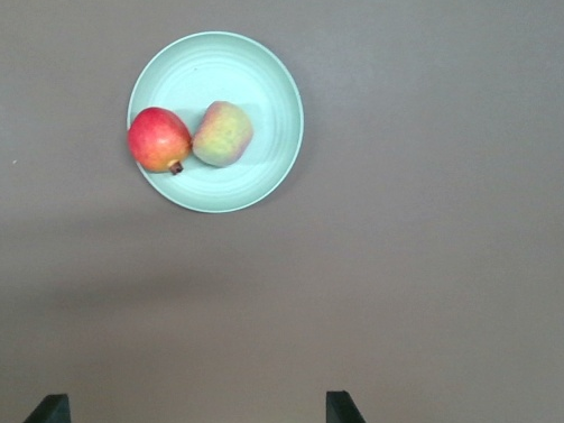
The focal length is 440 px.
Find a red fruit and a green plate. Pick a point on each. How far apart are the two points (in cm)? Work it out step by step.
Red fruit: at (158, 136), depth ≈ 50.4 cm
Green plate: at (203, 69), depth ≈ 55.3 cm
Offset in the image plane ≈ 11.0 cm
Depth offset = 55.3 − 50.4 = 4.9 cm
Distance = √(offset in the image plane² + depth offset²) = √(11.0² + 4.9²) = 12.0 cm
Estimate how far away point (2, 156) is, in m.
0.590
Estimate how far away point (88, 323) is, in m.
0.646
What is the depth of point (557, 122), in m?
0.564
